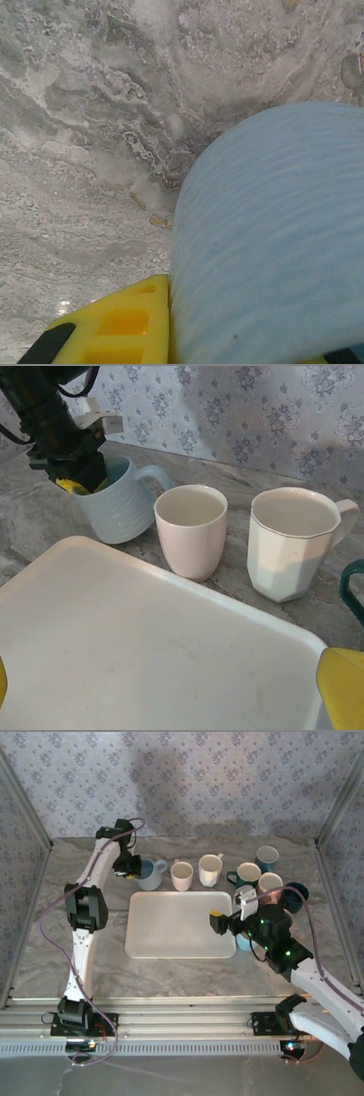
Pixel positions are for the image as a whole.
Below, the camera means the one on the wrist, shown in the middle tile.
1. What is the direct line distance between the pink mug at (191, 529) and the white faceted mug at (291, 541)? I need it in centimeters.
~9.6 cm
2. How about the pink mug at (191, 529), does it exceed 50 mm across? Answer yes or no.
yes
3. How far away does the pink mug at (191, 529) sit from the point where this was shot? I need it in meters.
~0.326 m
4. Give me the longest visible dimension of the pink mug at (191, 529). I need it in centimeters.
~11.6 cm
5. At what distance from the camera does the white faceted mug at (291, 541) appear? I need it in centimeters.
~28.9 cm
